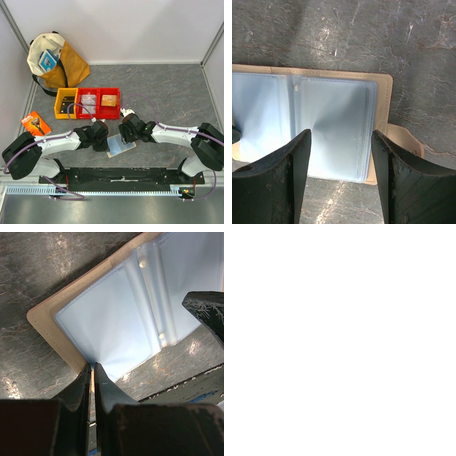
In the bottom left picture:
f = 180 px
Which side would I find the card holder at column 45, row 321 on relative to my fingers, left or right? Looks like left.
